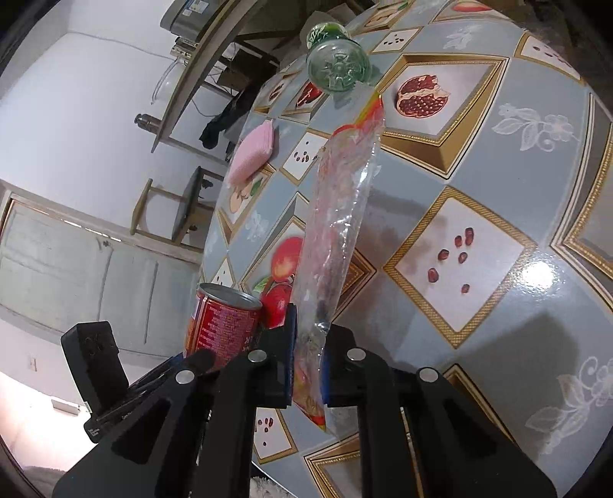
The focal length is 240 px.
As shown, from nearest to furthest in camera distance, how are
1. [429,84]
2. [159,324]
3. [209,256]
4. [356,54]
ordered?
[429,84], [356,54], [209,256], [159,324]

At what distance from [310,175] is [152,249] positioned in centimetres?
169.5

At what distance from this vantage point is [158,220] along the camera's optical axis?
1.36 metres

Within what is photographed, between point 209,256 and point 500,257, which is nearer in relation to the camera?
point 500,257

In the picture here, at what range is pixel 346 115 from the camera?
21.8 cm

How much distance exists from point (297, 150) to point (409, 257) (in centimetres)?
20.3

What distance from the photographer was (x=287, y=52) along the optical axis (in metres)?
0.89

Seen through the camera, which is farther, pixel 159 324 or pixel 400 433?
pixel 159 324

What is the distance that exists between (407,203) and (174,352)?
1914 millimetres

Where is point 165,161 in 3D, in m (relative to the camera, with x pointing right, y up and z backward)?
(-0.950, 0.634, -1.332)

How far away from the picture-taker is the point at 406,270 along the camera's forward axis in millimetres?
129

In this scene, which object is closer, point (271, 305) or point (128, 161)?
point (271, 305)

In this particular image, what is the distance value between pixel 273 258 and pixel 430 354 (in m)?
0.17

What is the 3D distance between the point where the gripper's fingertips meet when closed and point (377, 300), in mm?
46

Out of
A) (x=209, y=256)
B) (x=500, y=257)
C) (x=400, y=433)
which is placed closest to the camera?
(x=400, y=433)

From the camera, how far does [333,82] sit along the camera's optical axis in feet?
0.68

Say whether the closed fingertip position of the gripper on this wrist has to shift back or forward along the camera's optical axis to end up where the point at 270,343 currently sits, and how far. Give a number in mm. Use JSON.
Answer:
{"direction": "back", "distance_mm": 39}

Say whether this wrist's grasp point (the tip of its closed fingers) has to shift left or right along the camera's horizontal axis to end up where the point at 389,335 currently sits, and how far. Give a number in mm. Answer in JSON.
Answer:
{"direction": "right", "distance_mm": 48}

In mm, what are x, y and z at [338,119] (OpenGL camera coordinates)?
(38, 145, -226)

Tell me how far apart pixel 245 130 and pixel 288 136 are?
0.825 ft

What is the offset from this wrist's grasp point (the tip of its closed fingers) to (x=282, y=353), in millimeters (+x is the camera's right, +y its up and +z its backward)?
(-9, -1, 47)

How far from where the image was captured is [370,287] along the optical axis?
0.14 meters

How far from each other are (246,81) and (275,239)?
5.205ft

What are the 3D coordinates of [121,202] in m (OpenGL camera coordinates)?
(-1.198, 0.331, -1.181)

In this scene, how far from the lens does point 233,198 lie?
385 millimetres

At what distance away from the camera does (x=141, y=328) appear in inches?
54.48

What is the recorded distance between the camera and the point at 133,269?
1.44m
